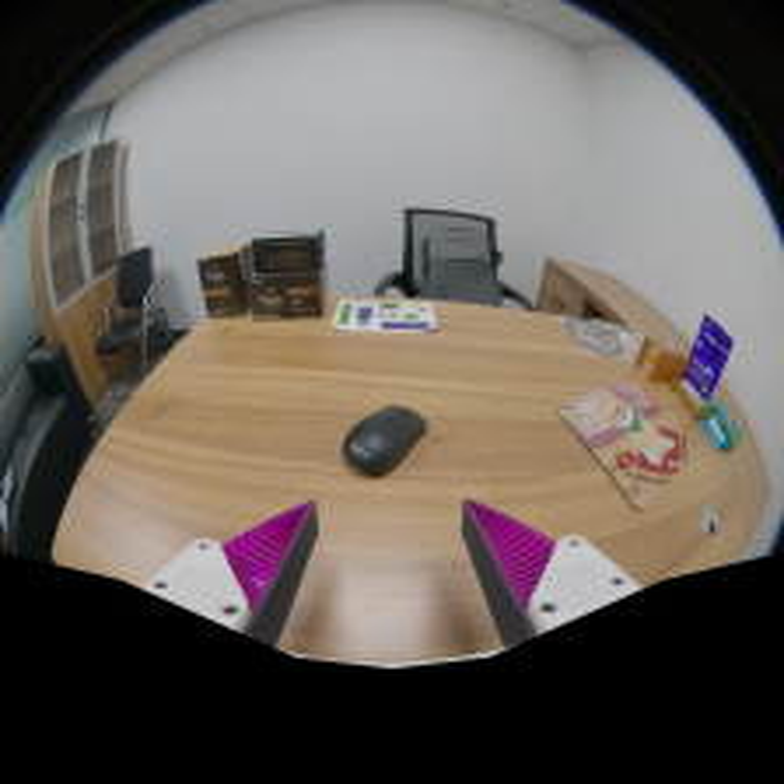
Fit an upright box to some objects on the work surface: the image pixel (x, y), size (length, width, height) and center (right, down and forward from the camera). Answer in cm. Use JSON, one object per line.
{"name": "black computer mouse", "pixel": [383, 439], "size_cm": [9.2, 5.2, 3.3], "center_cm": [-0.6, 5.4, 32.8]}

